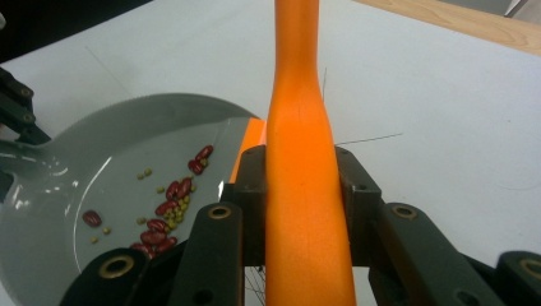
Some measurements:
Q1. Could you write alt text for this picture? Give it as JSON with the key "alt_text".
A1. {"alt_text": "View from a gripper with black jaws and an orange handle in the foreground, beside a grey pan holding red and green beans on a white table."}

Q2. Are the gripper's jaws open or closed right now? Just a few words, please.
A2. Closed around something

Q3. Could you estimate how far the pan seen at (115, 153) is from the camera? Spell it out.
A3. Twenty-four centimetres.

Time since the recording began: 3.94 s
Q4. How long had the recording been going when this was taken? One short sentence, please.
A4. The recording had been going for 3.94 s.

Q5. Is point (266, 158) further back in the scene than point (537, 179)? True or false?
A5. False.

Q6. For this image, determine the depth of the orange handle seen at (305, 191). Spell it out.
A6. Eight centimetres.

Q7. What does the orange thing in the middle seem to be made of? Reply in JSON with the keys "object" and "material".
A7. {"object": "orange handle", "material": "plastic or silicone"}

